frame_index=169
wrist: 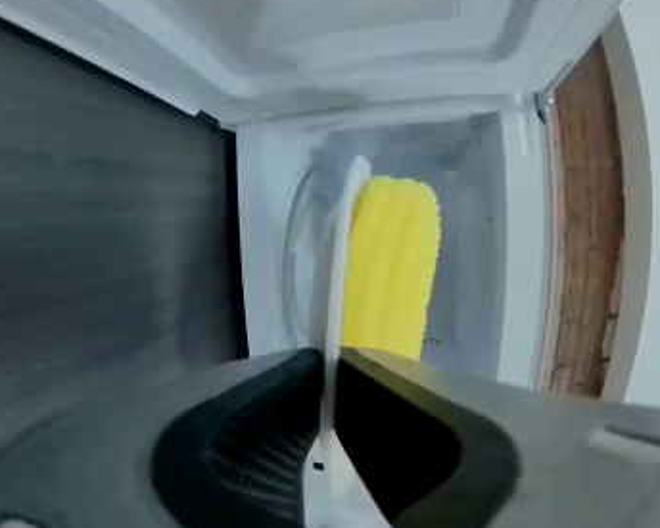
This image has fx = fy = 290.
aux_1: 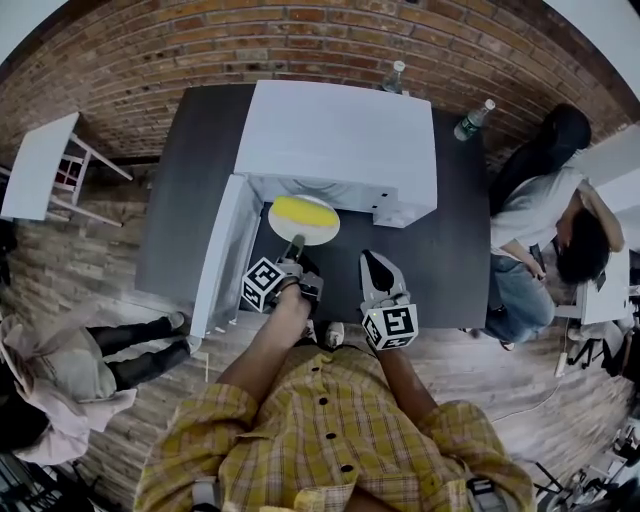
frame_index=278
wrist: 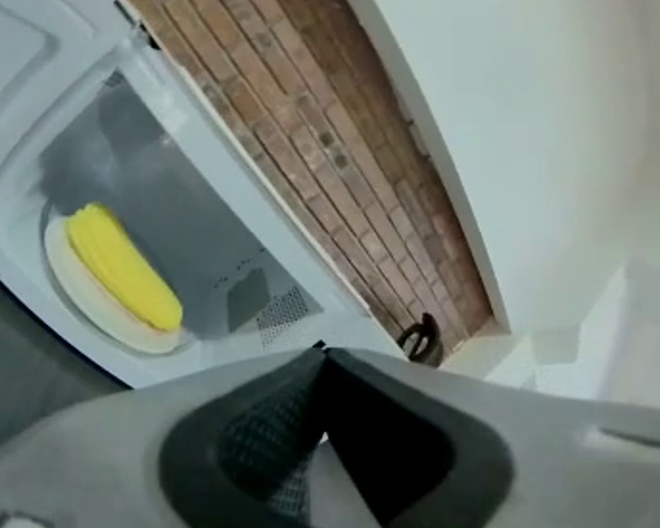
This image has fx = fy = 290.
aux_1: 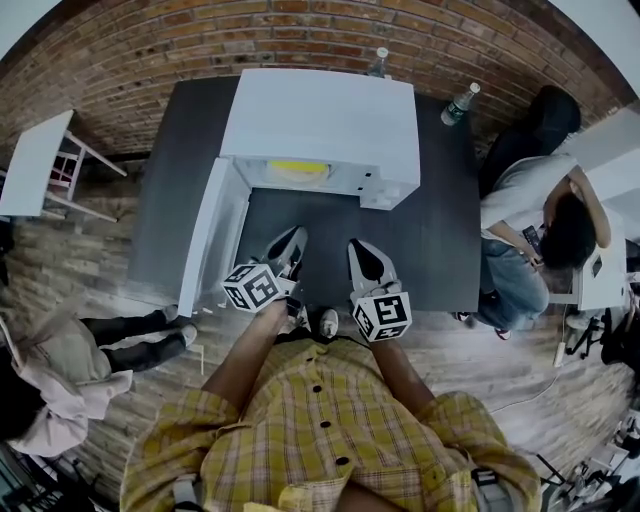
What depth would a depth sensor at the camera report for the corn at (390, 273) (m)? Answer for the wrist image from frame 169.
Around 0.14 m
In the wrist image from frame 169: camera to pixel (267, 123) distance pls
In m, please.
Around 0.20 m
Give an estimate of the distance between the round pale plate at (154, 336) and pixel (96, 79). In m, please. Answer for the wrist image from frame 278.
Around 0.25 m
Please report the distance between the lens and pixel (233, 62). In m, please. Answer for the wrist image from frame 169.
Around 0.13 m
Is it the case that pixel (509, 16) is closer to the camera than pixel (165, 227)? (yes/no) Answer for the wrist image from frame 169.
Yes
